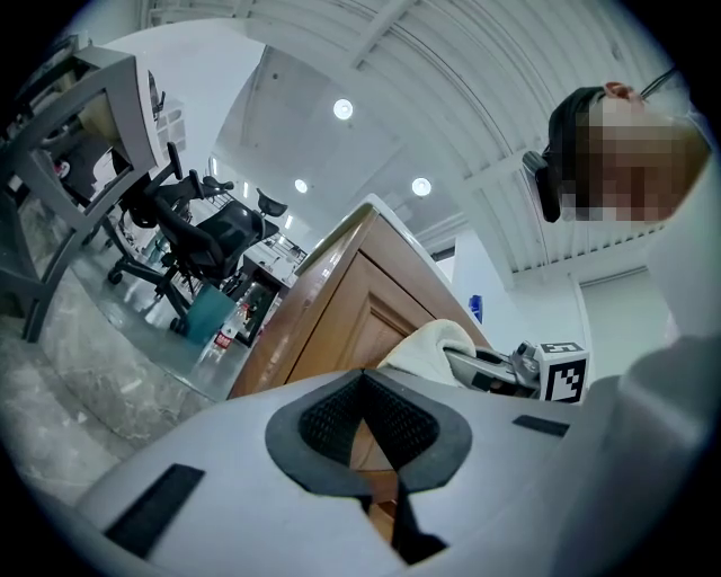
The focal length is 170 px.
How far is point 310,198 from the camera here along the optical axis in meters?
6.553

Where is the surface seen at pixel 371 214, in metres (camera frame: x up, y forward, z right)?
(0.100, 0.223, 0.015)

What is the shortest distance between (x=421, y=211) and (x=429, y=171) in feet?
4.590

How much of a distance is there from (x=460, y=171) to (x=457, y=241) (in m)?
3.336

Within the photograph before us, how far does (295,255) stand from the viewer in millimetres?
2709

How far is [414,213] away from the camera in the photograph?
222.21 inches

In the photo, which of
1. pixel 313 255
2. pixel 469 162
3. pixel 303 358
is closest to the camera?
pixel 303 358

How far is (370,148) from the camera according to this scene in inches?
171.97

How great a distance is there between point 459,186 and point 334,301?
8.012 ft

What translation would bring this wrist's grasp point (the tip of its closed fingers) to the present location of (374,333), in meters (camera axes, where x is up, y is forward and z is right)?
(-0.002, 0.090, 0.009)

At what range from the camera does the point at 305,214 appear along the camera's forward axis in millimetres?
7189

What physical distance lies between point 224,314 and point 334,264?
97.1 centimetres

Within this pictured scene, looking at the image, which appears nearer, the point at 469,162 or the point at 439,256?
the point at 469,162

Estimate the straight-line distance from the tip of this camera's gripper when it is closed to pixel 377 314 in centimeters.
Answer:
10.0

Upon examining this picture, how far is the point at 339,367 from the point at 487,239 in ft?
9.493

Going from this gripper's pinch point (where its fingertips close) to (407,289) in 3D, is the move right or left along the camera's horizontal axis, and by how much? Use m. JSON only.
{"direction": "right", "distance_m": 0.060}

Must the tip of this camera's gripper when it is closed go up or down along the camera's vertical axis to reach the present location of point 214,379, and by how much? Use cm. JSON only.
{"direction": "down", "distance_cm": 31.4}

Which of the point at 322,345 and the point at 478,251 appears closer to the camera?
the point at 322,345

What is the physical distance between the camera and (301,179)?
591.6 centimetres

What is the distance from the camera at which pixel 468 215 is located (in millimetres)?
2007

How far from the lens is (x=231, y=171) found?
5491 mm

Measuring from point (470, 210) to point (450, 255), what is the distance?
3.617m

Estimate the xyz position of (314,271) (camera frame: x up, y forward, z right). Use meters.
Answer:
(0.029, 0.297, -0.081)

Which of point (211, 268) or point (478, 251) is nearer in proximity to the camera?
point (211, 268)

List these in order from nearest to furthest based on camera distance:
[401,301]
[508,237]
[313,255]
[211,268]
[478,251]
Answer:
1. [401,301]
2. [313,255]
3. [211,268]
4. [508,237]
5. [478,251]

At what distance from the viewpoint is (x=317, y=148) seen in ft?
15.702

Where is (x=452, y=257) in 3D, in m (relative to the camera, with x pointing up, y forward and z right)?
(0.962, 5.052, 2.970)
